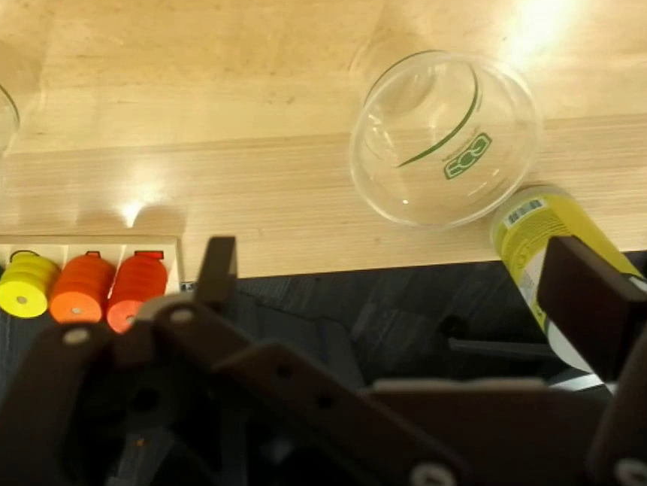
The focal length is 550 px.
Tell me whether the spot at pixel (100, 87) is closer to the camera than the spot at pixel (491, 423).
No.
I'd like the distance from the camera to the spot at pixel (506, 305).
173.3 centimetres.
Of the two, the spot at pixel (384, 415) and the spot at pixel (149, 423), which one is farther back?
The spot at pixel (149, 423).
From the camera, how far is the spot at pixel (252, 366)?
9.0 centimetres.
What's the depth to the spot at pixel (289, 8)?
33.2 centimetres.
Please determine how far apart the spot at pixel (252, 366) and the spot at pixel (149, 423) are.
4.0 centimetres.
